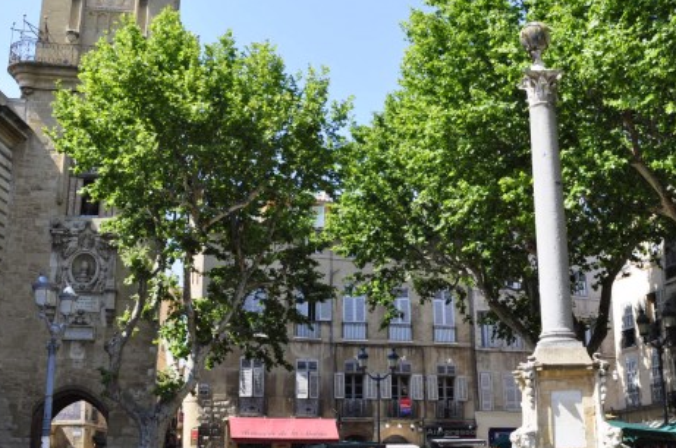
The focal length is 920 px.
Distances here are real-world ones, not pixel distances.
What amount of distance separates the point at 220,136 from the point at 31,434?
40.7ft

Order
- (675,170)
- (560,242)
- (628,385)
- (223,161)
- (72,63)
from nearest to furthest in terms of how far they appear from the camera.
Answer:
1. (560,242)
2. (675,170)
3. (223,161)
4. (72,63)
5. (628,385)

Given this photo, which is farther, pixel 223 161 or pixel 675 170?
pixel 223 161

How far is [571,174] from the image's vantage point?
1918 cm

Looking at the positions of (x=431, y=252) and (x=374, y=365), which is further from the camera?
(x=374, y=365)

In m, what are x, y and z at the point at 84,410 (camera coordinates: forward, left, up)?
(56.81, 15.47, -11.40)

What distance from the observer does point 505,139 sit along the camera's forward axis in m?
21.1

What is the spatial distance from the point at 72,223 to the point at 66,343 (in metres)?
4.14

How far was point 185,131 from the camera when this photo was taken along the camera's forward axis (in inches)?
1015

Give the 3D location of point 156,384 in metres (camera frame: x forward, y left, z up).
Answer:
(28.37, 5.55, -4.90)

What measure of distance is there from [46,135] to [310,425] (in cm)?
1579

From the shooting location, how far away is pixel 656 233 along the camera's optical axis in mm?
23856

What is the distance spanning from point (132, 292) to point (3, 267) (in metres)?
4.32

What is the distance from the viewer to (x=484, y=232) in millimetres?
23040

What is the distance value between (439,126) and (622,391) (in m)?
23.8

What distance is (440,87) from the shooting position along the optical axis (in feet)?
76.7

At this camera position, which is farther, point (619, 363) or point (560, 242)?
point (619, 363)

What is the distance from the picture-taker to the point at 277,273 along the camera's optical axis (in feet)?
100

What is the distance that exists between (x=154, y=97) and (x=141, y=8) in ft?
34.9

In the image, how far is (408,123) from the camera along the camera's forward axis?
81.1 ft

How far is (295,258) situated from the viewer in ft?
94.5

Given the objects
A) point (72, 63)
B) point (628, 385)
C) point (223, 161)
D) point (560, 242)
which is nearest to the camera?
point (560, 242)

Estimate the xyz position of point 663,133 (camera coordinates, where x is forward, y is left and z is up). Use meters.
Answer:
(18.25, -6.53, 1.81)
